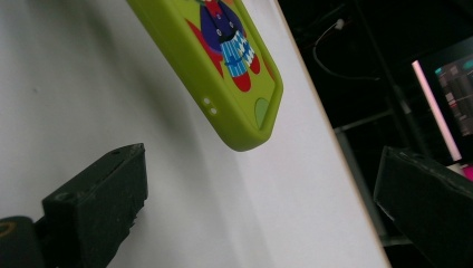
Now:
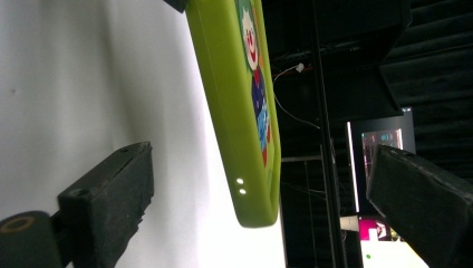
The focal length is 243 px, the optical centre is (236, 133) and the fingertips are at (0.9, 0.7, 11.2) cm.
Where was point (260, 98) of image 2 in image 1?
[225, 28]
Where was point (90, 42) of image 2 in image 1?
[82, 31]
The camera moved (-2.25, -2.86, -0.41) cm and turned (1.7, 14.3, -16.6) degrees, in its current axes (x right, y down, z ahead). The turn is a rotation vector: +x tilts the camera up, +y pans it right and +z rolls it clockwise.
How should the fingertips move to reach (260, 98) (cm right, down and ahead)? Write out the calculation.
Match in image 1: (225, 28)
Lens distortion: small
Without the rotation = (225, 28) rotated by (-1.7, -14.3, 16.6) degrees = (194, 26)
Disparity in y = 26 - 98 = -72 px
Pixels from centre = 26 - 133 = -107 px
Depth = (focal length * move down - pixels from centre * move ahead) / disparity = (243 * (-2.86) - (-107) * (-0.41)) / (-72) = (-694.98 - 43.87) / (-72) = -738.85 / (-72) = 10.3 cm
Right of the camera = (x - centre x) * depth / focal length = (260 - 236) * 10.3 / 243 = 1.0 cm
Down from the camera = (y - centre y) * depth / focal length = (98 - 133) * 10.3 / 243 = -1.5 cm
Offset = (right, down, depth) - fingertips = (1.0, -1.5, 10.3) - (0.9, 0.7, 11.2) = (0.1, -2.2, -0.9) cm
Would the fingertips close on that exact spot? no
